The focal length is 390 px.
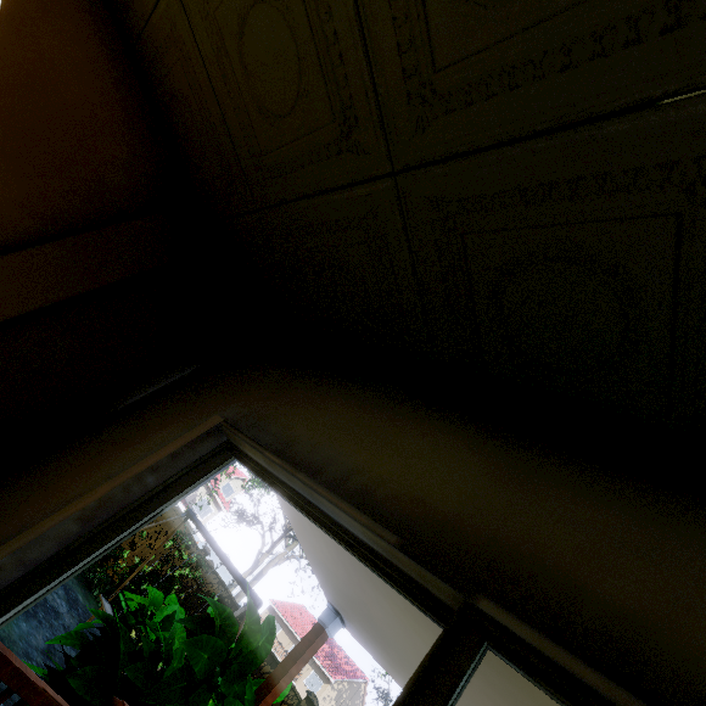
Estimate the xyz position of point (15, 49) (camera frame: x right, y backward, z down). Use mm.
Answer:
(-1709, -1966, -1538)

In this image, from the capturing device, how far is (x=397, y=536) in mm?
1098

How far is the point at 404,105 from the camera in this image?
3.84 feet

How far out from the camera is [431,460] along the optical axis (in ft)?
4.33

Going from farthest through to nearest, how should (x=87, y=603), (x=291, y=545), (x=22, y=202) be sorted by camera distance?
(x=291, y=545) > (x=87, y=603) > (x=22, y=202)

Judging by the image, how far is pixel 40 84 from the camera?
2.05 m

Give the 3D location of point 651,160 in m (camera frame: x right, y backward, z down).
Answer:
(0.64, -0.82, -0.41)

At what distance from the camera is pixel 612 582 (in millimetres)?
843

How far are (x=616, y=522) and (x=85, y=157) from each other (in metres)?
2.93

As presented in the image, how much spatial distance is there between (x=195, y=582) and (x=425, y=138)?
14.1 metres

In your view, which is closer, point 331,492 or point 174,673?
point 331,492

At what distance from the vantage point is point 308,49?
52.4 inches

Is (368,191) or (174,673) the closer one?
(368,191)

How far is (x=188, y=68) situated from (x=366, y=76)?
1.22 meters

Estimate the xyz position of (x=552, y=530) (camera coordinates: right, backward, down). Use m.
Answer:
(0.50, -0.98, 0.45)

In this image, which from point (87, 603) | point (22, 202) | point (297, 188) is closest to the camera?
point (297, 188)

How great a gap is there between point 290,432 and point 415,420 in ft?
1.83

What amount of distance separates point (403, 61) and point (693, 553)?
1.44m

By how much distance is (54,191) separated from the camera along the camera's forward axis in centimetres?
215

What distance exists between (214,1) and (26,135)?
4.21 feet

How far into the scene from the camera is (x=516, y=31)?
2.90ft

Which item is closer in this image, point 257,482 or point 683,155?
point 683,155

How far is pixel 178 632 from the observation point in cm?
382
